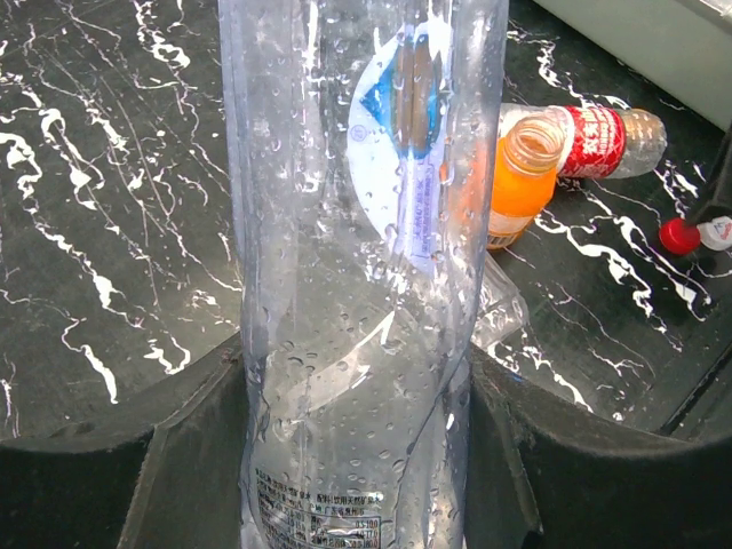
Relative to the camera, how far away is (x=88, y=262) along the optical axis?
39.1cm

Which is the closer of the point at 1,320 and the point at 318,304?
the point at 318,304

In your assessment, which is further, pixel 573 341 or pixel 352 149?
pixel 573 341

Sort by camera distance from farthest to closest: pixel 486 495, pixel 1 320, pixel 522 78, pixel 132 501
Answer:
pixel 522 78
pixel 1 320
pixel 486 495
pixel 132 501

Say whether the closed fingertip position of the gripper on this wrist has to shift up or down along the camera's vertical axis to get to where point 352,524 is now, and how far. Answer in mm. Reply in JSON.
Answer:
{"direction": "down", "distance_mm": 35}

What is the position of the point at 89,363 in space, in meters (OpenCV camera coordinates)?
(-0.205, 0.066, 0.359)

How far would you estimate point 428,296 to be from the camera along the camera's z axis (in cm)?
10.3

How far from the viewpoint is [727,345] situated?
0.418 m

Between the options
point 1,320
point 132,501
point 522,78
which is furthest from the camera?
point 522,78

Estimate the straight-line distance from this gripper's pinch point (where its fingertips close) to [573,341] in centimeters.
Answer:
31.2

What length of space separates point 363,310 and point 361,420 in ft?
0.075

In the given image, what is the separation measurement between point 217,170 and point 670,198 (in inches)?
16.70

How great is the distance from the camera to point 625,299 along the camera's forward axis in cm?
42.5

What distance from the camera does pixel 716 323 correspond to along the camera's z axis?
0.425m

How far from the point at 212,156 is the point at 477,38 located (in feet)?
1.282

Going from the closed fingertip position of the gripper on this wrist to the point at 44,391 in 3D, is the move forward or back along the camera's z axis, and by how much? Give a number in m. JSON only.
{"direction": "forward", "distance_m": 0.199}

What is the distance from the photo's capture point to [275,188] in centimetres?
9.5

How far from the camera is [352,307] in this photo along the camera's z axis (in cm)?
9.9

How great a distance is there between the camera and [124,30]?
0.494 meters

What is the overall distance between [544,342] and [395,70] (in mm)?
356

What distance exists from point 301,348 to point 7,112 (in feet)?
1.606

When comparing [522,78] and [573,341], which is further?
[522,78]

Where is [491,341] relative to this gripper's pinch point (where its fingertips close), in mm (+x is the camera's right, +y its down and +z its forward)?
(105, 34, 248)

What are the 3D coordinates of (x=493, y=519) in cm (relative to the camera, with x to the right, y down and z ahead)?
(2.2, 4.3, 8.6)

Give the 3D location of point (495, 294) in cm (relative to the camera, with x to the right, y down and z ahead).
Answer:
(10.8, 1.7, 41.5)

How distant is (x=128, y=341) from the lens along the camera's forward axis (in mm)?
369

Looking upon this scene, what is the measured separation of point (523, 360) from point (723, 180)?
198mm
